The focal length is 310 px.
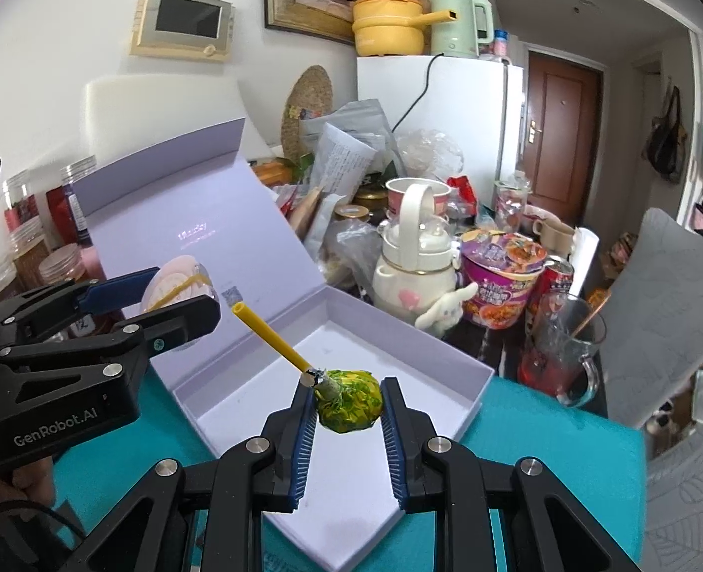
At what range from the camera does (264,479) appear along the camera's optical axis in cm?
6.3

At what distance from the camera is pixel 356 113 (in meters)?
0.489

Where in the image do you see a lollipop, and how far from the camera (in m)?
[349,401], 0.101 m

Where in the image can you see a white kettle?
(417, 259)

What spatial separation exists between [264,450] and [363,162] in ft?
1.567

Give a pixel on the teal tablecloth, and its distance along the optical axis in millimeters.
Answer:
[554, 448], 226 millimeters

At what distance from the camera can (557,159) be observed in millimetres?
2728

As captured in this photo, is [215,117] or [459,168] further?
[459,168]

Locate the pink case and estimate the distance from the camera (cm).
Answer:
(177, 281), 15.0 cm

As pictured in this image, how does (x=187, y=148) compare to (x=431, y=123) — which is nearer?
(x=187, y=148)

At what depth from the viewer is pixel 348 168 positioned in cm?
48.1

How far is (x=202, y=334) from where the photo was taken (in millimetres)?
131

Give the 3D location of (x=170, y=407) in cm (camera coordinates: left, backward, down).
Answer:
(21.4, -29.5, 13.9)

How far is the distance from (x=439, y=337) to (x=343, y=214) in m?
0.246

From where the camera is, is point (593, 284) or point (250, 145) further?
point (593, 284)

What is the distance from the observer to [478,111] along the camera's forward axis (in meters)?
0.725

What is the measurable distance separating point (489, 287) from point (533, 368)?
0.123 metres

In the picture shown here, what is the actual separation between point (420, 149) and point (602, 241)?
2953mm

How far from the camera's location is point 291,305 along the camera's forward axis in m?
0.344

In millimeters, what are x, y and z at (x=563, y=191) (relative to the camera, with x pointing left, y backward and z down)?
(-2473, -2856, -1139)

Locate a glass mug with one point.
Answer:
(562,349)

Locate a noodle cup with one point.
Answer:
[499, 274]

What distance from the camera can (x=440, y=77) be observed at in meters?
0.713
